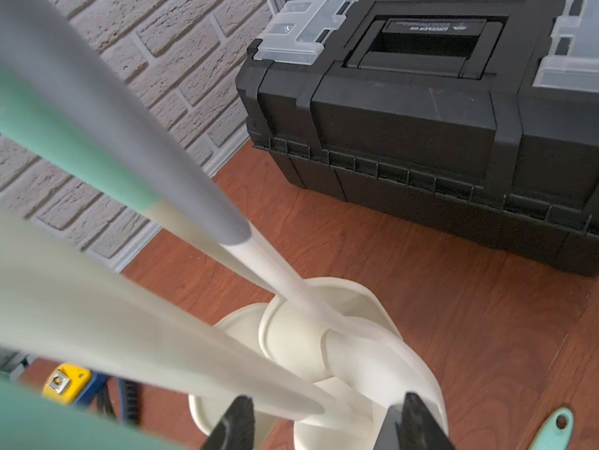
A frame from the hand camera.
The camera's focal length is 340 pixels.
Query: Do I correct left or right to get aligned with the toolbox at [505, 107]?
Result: Right
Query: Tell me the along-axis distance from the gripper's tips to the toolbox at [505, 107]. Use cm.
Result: 18.4 centimeters
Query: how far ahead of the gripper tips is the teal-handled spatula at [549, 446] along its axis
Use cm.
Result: 10.5 centimeters
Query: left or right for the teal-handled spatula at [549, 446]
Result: Right
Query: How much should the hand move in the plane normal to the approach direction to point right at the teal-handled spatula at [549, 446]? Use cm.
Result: 17.6 centimeters right, then 18.0 centimeters down
